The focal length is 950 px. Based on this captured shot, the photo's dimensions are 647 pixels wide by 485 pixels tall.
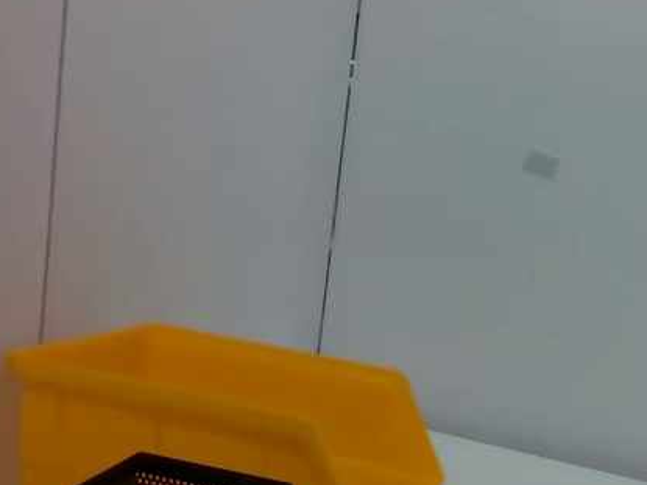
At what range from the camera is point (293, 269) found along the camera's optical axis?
90.2cm

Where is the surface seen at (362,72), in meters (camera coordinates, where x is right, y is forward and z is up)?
(0.038, 0.941, 0.167)

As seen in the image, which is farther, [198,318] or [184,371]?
[198,318]

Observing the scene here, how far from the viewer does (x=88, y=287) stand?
626 mm

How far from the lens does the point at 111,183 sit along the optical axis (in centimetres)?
63.5

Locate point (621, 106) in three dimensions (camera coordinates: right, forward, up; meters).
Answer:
(0.263, 0.843, 0.120)

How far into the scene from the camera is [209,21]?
2.350 ft

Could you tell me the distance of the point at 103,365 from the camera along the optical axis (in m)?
0.583

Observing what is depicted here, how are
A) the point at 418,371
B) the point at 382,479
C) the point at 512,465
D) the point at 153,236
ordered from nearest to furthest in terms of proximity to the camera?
the point at 382,479, the point at 153,236, the point at 512,465, the point at 418,371

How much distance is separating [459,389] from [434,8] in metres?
0.363

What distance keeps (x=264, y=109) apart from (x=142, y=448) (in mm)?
391

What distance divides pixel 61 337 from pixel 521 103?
0.480m

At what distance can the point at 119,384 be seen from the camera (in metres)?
0.487

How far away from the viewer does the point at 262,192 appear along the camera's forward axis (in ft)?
2.712

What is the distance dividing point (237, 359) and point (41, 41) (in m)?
0.222

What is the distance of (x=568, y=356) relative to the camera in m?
0.861

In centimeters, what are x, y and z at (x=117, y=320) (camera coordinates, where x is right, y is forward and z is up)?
(-14.2, 65.9, -5.4)

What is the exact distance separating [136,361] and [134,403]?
13.3cm

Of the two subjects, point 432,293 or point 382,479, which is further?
point 432,293

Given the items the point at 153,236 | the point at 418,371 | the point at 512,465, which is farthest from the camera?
the point at 418,371

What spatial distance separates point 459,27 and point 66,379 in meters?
0.553

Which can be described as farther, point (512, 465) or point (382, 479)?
point (512, 465)

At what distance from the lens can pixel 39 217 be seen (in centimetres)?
57.7
